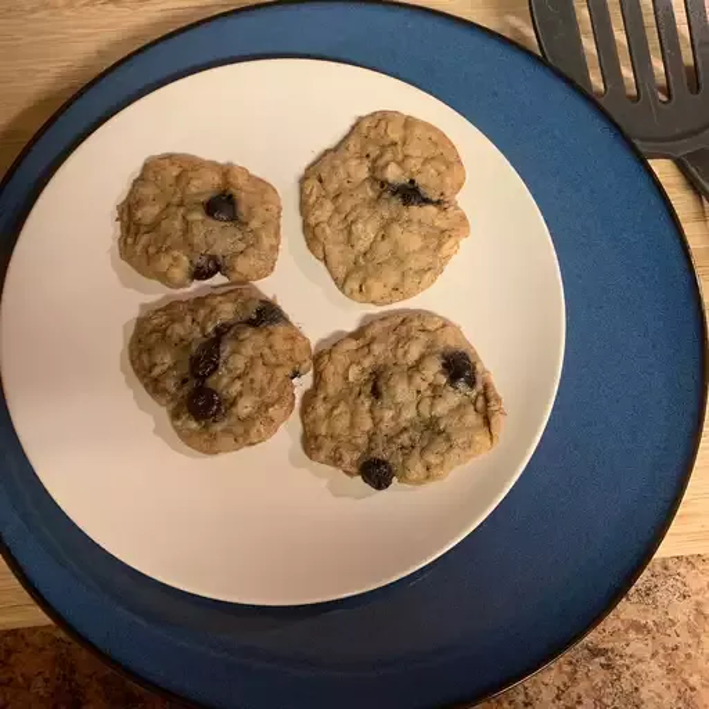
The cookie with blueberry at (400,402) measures 68 mm across.
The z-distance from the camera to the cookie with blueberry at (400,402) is 441 mm.
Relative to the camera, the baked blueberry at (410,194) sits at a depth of 446 mm.
